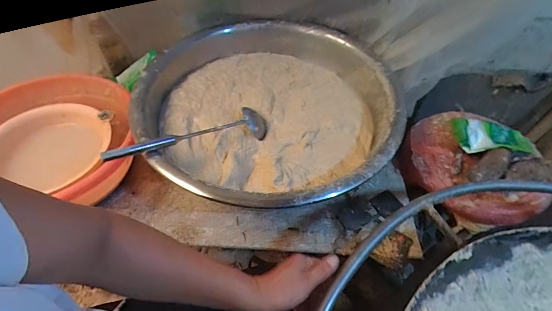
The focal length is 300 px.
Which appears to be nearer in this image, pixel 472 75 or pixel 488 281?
pixel 488 281

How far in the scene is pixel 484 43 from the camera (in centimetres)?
76.5

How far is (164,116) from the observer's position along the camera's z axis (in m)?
0.753

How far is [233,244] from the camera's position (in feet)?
2.137

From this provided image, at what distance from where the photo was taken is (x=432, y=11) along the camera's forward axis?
2.482 feet

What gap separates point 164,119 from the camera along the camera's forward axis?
29.34 inches

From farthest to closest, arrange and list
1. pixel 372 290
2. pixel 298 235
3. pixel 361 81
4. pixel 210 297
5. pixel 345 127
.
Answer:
1. pixel 372 290
2. pixel 361 81
3. pixel 345 127
4. pixel 298 235
5. pixel 210 297

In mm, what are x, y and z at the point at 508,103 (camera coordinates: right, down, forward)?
(747, -168, 975)

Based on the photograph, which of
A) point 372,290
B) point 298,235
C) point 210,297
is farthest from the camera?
point 372,290

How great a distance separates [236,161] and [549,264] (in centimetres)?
54.9

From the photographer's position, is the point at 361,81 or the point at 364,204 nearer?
the point at 364,204

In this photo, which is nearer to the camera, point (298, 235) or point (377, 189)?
point (298, 235)

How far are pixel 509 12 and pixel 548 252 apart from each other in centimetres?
57.6

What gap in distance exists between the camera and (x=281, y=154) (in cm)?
67.7

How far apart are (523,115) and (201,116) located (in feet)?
3.409

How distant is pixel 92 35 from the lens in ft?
2.934

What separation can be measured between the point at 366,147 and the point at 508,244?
0.324 m

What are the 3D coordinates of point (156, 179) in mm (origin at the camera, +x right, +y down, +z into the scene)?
(-293, 58, 748)

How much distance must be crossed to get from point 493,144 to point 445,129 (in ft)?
0.387

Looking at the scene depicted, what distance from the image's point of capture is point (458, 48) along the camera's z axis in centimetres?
76.6

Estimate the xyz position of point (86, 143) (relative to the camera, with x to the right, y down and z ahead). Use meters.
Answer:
(-0.463, -0.029, 0.742)

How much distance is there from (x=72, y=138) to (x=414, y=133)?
2.806ft

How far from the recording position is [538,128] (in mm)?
990
